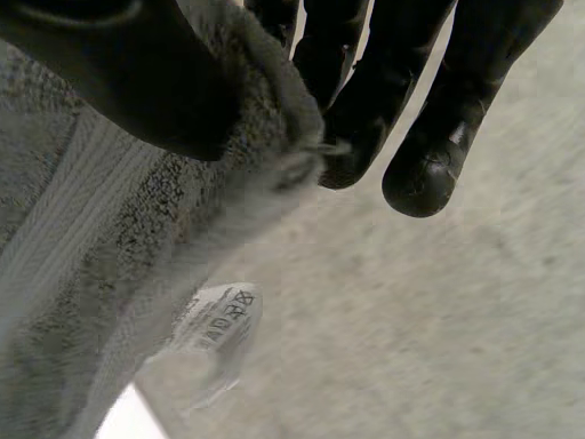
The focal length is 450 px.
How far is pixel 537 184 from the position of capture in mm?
626

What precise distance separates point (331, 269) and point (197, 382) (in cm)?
27.5

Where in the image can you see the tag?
(218, 321)

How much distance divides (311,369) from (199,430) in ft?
0.657

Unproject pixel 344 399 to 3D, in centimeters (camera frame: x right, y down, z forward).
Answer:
(7.4, 25.6, 63.9)

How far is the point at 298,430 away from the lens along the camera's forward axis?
64.7 cm

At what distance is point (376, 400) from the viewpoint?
0.630 meters

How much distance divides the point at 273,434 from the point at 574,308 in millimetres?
446

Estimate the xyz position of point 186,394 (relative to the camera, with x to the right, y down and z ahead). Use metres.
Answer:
(-0.165, 0.274, 0.693)

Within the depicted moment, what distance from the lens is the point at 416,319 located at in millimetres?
635

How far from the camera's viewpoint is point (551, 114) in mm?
637

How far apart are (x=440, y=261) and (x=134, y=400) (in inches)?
19.99

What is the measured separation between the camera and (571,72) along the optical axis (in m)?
0.639

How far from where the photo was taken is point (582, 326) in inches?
23.12

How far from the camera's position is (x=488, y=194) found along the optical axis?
0.639 m
